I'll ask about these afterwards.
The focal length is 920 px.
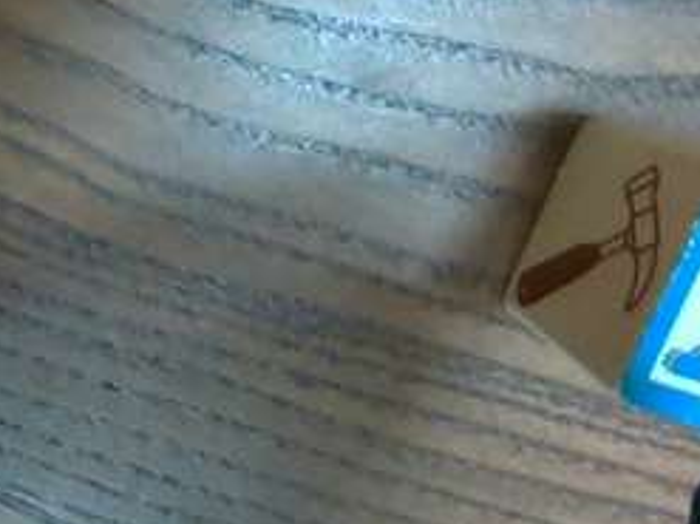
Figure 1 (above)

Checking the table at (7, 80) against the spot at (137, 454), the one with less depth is the table at (7, 80).
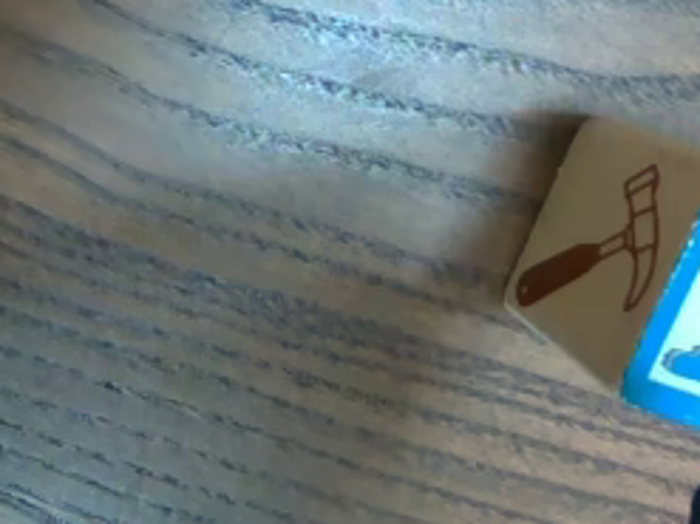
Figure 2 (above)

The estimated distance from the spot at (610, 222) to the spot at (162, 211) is 2.3 inches.
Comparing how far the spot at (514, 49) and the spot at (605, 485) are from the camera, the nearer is the spot at (514, 49).
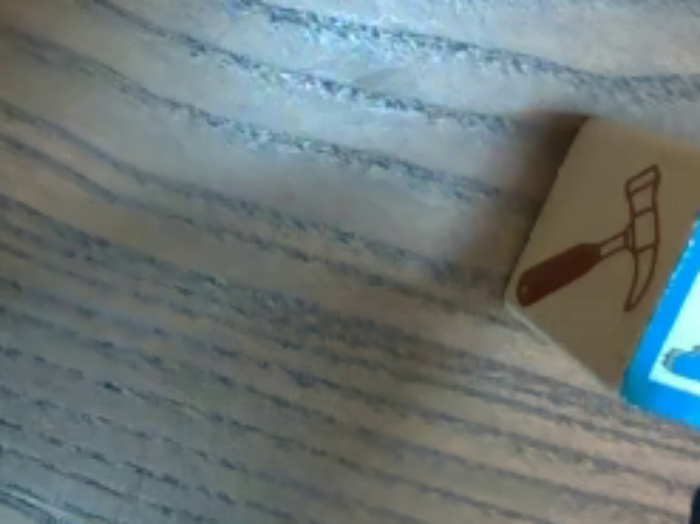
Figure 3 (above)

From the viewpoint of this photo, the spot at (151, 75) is 4.7 inches away.
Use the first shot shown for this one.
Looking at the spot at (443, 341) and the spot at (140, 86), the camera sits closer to the spot at (140, 86).
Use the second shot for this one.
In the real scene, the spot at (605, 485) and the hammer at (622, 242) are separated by 2.1 inches, point to point.
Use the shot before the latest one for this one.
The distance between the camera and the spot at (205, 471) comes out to 5.4 inches.
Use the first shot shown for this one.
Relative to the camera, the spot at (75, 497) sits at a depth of 5.2 inches.
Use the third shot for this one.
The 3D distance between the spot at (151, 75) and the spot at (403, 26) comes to 1.4 inches.
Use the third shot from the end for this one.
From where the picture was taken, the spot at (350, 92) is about 5.0 inches away.
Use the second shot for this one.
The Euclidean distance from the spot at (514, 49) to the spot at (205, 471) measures 3.0 inches.
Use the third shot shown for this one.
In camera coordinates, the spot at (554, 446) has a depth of 6.0 inches.
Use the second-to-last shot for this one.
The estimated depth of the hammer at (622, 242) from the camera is 4.7 inches.
